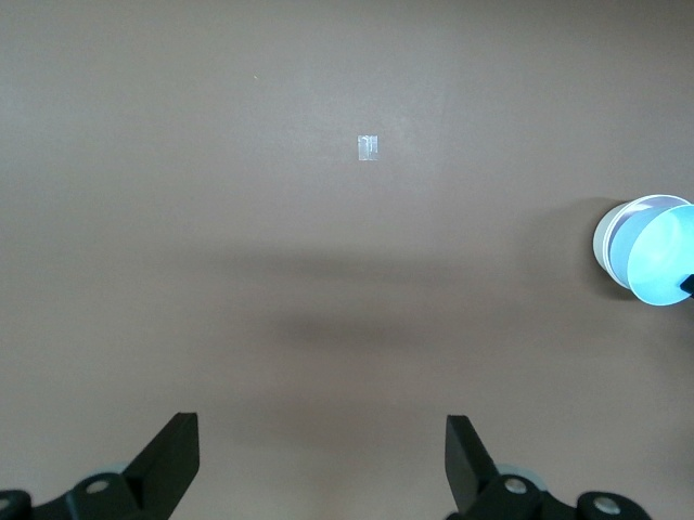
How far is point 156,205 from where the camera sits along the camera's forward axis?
0.539 m

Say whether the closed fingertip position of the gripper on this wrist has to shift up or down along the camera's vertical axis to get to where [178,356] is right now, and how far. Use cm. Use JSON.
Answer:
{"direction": "down", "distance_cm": 6.6}

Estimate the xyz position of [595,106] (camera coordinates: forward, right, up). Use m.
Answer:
(0.508, 0.300, 0.193)

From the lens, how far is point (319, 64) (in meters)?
0.501

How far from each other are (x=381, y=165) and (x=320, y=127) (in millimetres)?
88

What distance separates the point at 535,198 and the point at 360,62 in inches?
10.83

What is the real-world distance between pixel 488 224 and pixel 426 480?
380mm

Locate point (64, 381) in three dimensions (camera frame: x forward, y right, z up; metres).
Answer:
(0.590, -0.405, -0.166)

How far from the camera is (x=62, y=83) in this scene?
0.510 m

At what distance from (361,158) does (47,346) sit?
1.651 feet

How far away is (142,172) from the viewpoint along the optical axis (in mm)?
531

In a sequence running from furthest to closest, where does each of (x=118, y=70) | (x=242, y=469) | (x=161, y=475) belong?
(x=242, y=469) → (x=118, y=70) → (x=161, y=475)

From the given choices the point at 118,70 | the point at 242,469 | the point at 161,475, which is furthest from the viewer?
the point at 242,469

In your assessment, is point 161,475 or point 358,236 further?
point 358,236

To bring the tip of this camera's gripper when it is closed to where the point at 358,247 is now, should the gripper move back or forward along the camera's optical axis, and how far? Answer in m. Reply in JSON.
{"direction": "forward", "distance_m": 0.382}

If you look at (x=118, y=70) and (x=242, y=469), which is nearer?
(x=118, y=70)

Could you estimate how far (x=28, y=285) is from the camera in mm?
562

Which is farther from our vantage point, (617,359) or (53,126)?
(617,359)

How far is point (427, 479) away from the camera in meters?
0.611

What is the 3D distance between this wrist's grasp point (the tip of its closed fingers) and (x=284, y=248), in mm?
400

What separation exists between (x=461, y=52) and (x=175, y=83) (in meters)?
0.347

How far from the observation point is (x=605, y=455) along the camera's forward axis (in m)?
0.599

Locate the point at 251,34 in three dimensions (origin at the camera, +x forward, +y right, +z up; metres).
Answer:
(0.495, -0.118, 0.274)

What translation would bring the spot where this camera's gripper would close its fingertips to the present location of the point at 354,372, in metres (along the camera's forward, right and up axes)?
(0.414, 0.015, -0.086)

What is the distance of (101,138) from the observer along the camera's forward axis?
0.523 metres

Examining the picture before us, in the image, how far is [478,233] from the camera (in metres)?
0.540

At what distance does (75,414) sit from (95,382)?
0.062 metres
